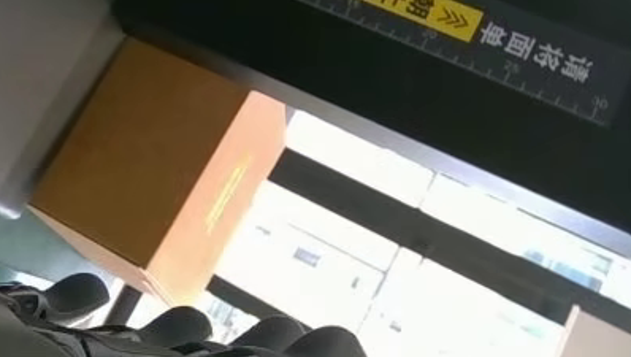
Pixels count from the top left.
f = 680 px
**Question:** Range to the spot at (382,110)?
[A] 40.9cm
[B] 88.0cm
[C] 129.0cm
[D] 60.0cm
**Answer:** [A] 40.9cm

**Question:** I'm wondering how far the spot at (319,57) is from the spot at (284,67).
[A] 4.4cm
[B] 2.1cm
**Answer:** [B] 2.1cm

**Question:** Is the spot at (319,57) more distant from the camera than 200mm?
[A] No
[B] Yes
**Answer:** [B] Yes

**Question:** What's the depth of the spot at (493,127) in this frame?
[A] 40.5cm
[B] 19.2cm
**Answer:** [A] 40.5cm

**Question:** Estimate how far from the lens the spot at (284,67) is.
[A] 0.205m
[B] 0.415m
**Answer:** [B] 0.415m

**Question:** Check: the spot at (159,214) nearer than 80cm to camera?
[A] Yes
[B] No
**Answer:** [A] Yes

